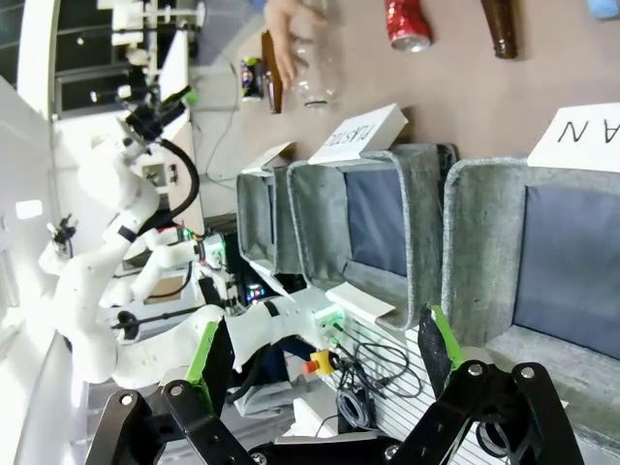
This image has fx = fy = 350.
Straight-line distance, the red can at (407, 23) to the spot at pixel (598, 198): 0.295 m.
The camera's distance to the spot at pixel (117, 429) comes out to 0.075 m.
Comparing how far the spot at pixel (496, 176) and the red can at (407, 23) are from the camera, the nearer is the spot at pixel (496, 176).
